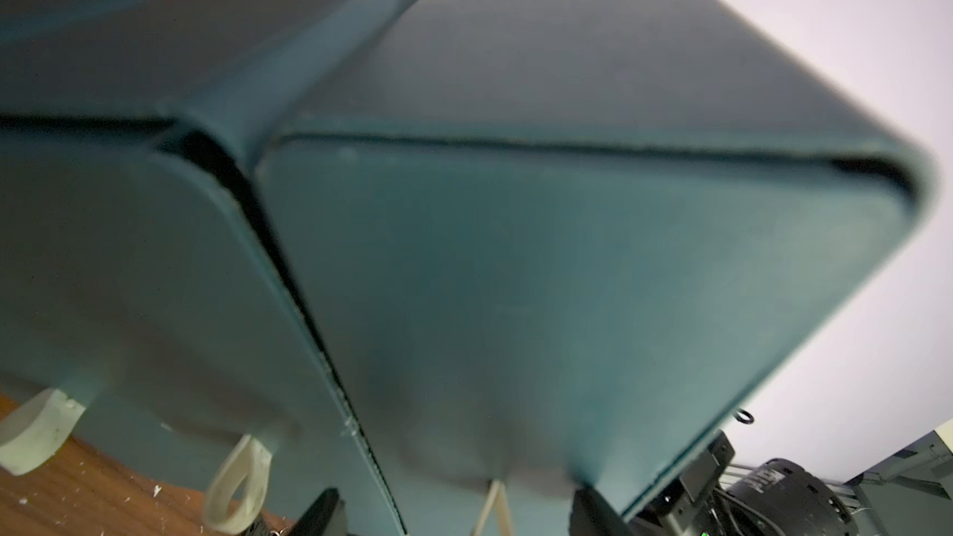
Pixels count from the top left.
> From fingertips to the white loop handle at (248, 464), what's the distance (metres)?
~0.063 metres
> At what distance from the camera does the pale tab handle at (23, 441) appear (metres)?
~0.113 metres
> I need to center on the pale tab handle at (23, 441). Shift left or right?
left
